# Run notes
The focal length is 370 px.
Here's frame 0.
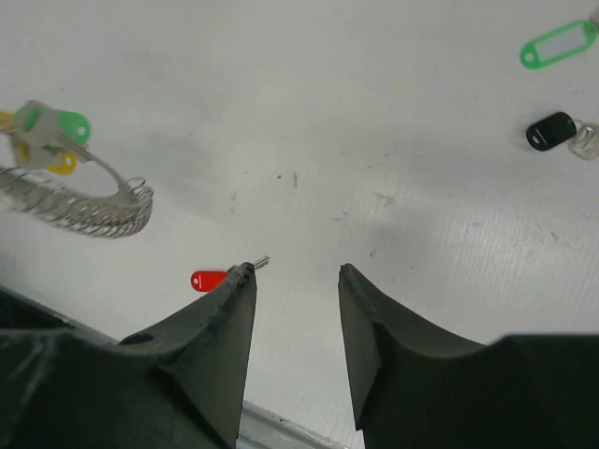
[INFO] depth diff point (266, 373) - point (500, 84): 82 mm
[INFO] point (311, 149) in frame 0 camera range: 336 mm
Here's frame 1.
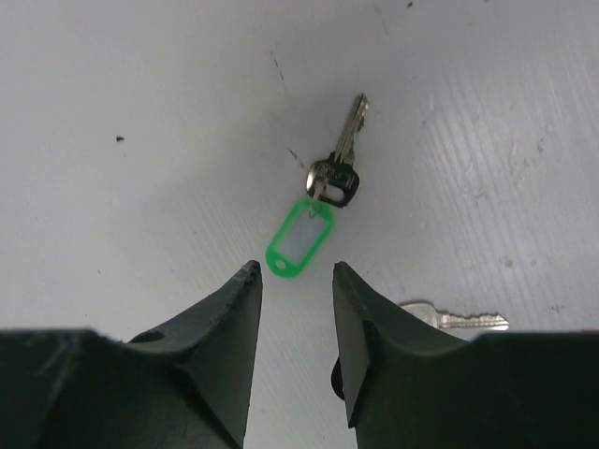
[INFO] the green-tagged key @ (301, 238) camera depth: 190 mm
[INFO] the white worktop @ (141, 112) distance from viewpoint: 192 mm
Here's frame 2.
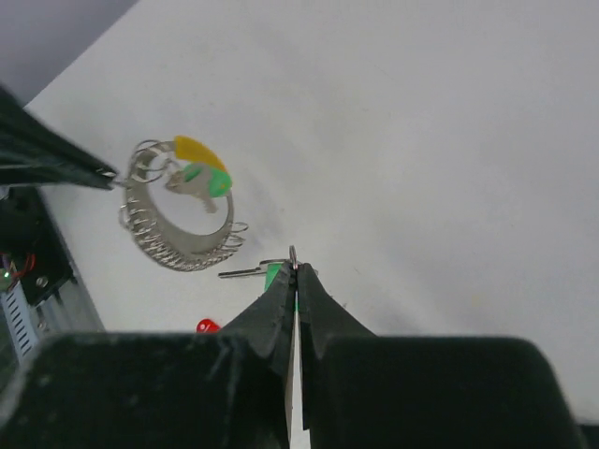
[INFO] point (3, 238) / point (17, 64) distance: 353 mm
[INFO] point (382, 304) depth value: 343 mm
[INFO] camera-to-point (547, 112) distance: 352 mm
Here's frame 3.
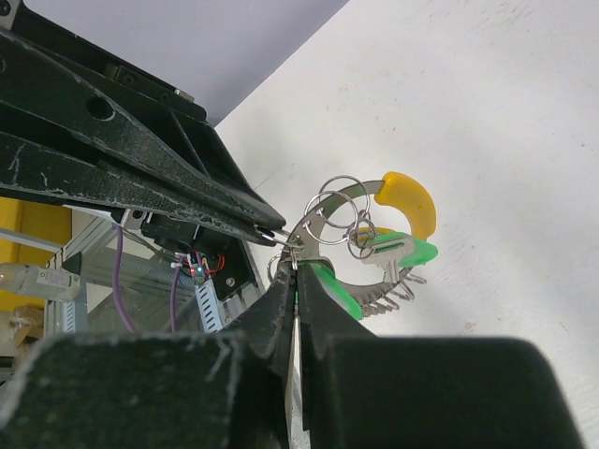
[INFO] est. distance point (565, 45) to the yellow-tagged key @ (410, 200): 377 mm
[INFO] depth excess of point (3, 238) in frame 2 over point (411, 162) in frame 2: 82 mm
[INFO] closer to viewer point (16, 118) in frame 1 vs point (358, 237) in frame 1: point (358, 237) in frame 1
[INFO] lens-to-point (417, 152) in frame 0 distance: 306 mm
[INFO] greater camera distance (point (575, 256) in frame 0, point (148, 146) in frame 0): point (148, 146) in frame 0
